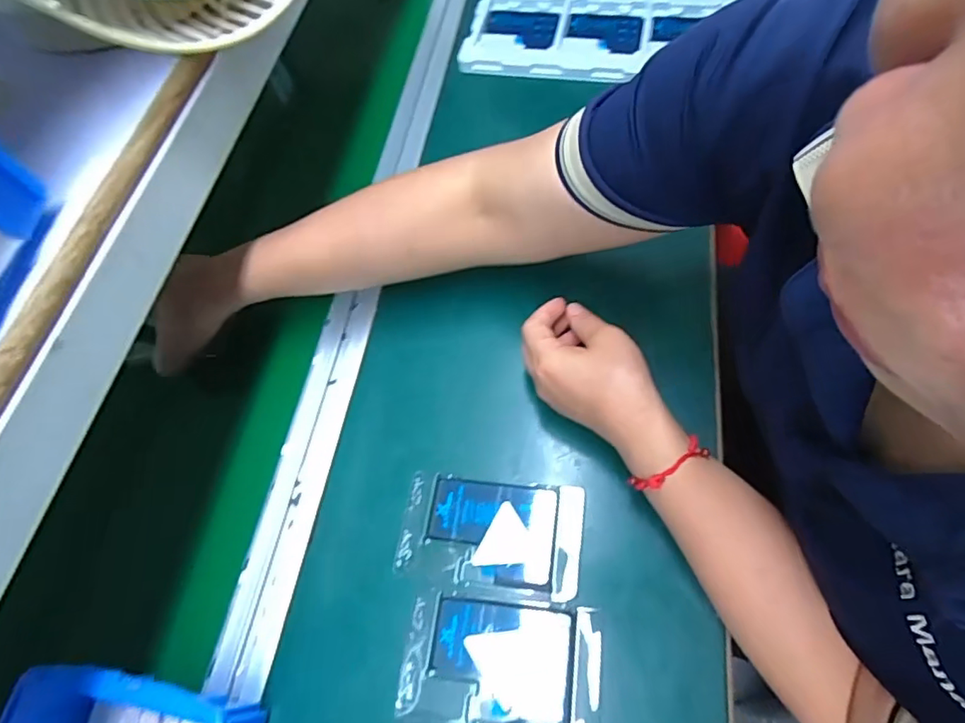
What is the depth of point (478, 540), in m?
0.382
